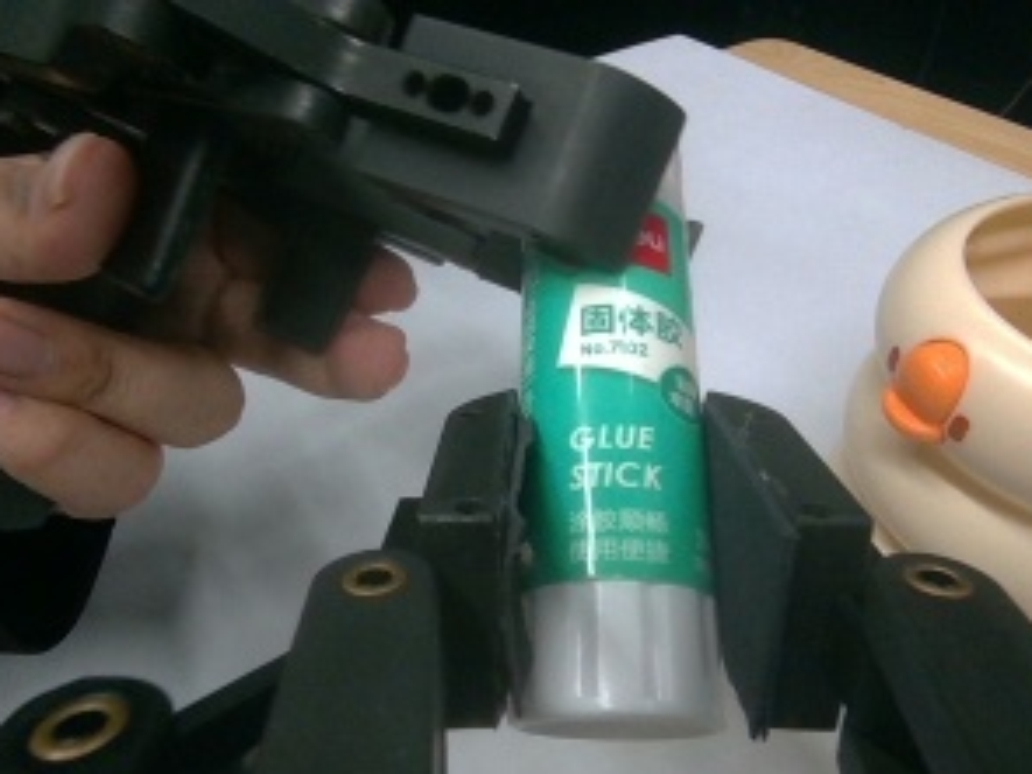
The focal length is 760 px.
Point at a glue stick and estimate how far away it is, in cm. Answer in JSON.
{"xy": [620, 604], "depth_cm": 7.2}
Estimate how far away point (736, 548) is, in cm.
7.4
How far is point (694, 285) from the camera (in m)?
0.333
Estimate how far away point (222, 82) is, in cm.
10.3
